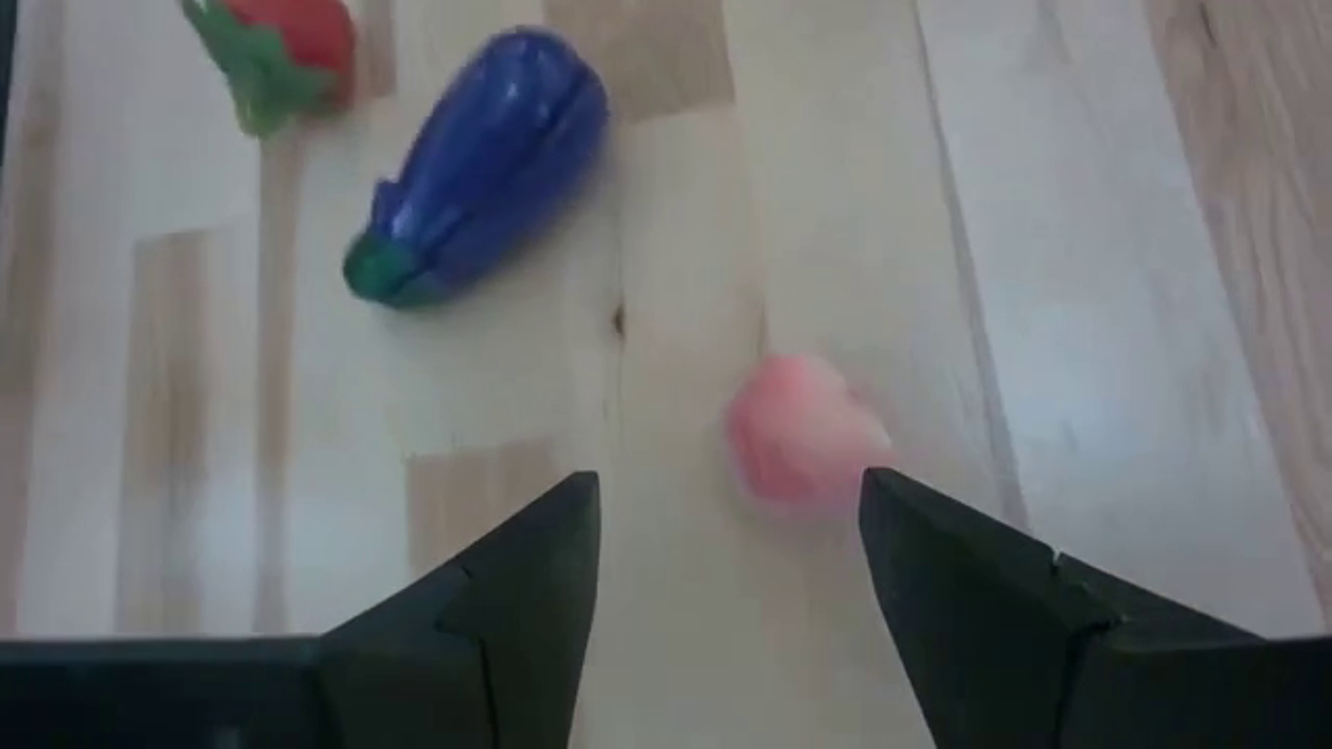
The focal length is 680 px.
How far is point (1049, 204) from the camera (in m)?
0.141
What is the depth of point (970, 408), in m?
0.138
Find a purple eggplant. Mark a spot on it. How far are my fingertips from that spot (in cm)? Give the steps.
Where the fingertips would meet: pixel (735, 493), depth ≈ 10.9 cm
Purple eggplant: pixel (481, 167), depth ≈ 14.2 cm
Ahead = object depth - fingertip depth = 14.2 - 10.9 = 3.3 cm
Right of the fingertips ≈ -5.0 cm
Down from the fingertips ≈ -6.3 cm
Straight-line distance = √(ahead² + right² + down²) = √(3.3² + (-5.0)² + (-6.3)²) = 8.7 cm
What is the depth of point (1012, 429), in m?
0.135
